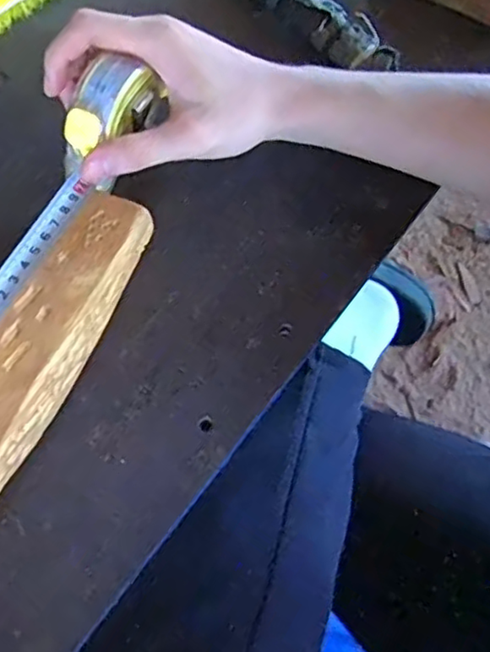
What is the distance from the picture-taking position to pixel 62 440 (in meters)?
0.351

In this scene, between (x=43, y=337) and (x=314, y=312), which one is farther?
(x=314, y=312)

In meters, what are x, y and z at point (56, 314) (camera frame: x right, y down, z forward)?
(-0.097, -0.006, 0.332)

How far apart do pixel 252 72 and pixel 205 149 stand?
56 millimetres

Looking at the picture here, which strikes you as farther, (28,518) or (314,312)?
(314,312)

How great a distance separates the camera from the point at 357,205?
0.400 meters

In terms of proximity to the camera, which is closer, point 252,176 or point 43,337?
point 43,337

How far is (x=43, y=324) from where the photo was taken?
328mm

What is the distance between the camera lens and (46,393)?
33.2 cm

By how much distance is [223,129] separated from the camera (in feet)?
1.151

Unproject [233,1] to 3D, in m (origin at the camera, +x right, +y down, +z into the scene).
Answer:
(-0.009, -0.249, 0.469)

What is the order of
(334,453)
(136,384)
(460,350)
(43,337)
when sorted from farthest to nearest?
1. (460,350)
2. (334,453)
3. (136,384)
4. (43,337)

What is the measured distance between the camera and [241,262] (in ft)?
1.272

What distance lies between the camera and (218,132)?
34.9 cm

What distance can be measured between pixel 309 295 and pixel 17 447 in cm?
18.0

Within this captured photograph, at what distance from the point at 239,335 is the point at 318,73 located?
16.5cm

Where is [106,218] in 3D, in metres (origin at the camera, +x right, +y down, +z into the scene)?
(-0.078, -0.061, 0.357)

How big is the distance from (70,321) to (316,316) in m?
0.140

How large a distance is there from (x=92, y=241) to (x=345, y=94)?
0.169m

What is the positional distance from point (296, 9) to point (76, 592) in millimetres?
391

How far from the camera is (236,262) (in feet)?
1.272

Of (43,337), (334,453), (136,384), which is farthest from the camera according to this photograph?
(334,453)

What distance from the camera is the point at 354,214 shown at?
39.9cm
